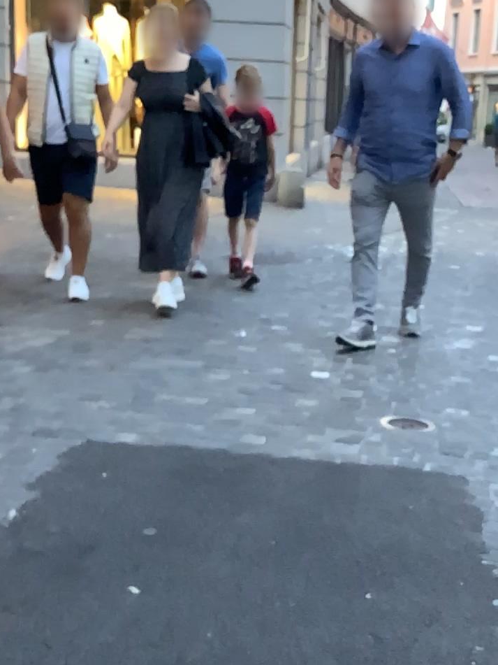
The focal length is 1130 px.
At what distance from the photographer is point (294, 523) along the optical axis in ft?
10.3

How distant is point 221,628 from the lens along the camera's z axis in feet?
8.20

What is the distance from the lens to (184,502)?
10.7 feet

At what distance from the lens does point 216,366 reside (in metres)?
4.89

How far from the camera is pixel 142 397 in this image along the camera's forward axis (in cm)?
437

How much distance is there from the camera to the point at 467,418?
4252mm

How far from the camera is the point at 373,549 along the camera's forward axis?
2981mm
